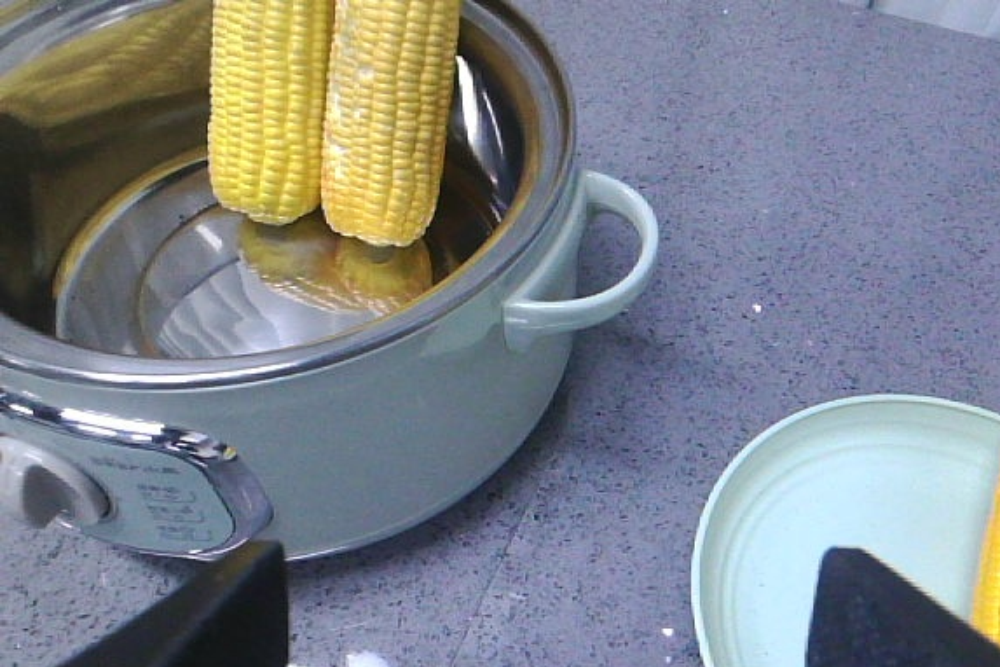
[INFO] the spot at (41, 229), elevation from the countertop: 7 cm
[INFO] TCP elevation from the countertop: 22 cm
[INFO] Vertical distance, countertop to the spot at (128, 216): 5 cm
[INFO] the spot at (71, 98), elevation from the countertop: 10 cm
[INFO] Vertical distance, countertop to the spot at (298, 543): 5 cm
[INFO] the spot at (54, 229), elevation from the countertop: 7 cm
